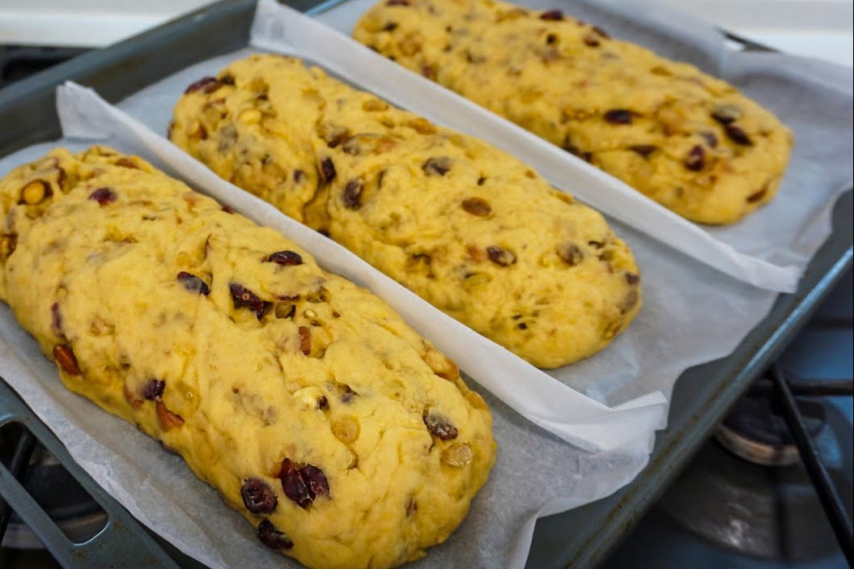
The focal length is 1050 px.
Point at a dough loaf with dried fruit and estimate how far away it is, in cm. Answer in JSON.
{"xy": [419, 205], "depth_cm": 51.4}
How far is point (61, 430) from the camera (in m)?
0.455
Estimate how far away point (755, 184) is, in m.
0.556
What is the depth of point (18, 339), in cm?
50.6
